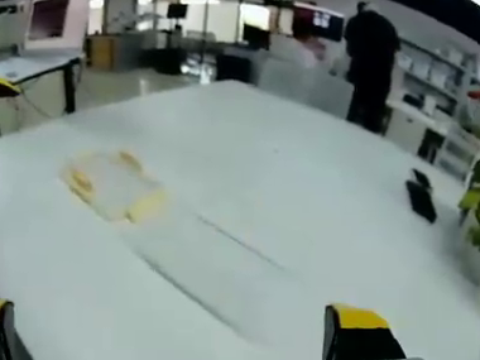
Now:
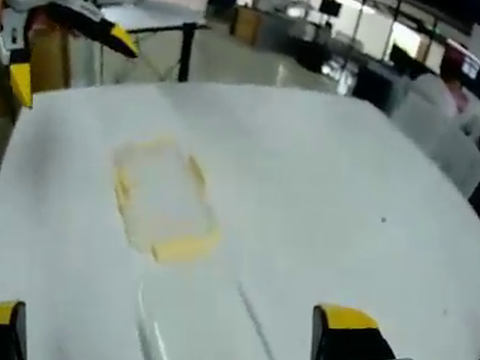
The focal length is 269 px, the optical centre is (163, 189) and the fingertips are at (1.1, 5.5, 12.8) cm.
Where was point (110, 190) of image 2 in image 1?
[69, 194]
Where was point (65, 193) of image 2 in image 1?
[35, 207]
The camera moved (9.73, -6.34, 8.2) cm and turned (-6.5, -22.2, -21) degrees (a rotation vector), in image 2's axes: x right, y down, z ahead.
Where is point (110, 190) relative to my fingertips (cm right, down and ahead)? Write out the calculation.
Match in image 1: (69, 194)
Lens distortion: small
Without the rotation = (69, 194) rotated by (6.5, 22.2, 21) degrees = (184, 150)
Disparity in x = 184 − 110 = 74 px
Pixels from centre = 184 − 163 = 21 px
Depth = (focal length × move right − pixels from centre × move ahead) ÷ disparity = (269 × 9.73 − 21 × 8.2) ÷ 74 = (2617.37 − 172.2) ÷ 74 = 2445.17 ÷ 74 = 33.0 cm
Right of the camera ≈ -6.7 cm
Down from the camera ≈ 0.0 cm
Offset = (right, down, depth) − fingertips = (-6.7, 0.0, 33.0) − (1.1, 5.5, 12.8) = (-7.8, -5.5, 20.2) cm
Would closing now pinch that exact spot? no
